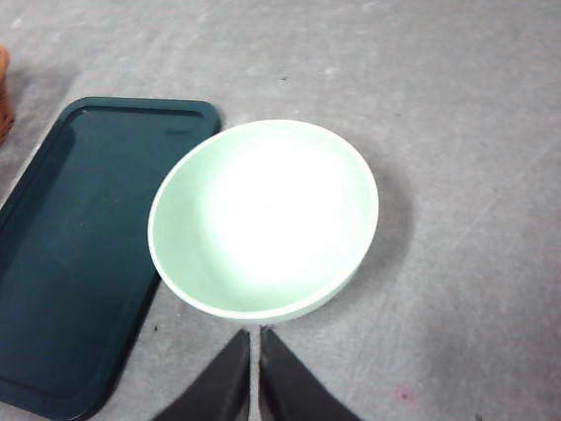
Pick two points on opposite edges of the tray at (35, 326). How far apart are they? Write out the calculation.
Actual size ~ 26.7 cm
Edge pixels: (2, 400), (130, 99)
Size in pixels = sqrt((130 - 2)**2 + (400 - 99)**2) = 327 px
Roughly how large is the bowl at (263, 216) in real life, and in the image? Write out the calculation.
Actual size ~ 13.5 cm
Edge pixels: (148, 221), (376, 221)
Size in pixels = 376 - 148 = 228 px
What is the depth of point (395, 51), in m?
0.381
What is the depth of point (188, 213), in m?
0.304
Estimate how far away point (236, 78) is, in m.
0.410
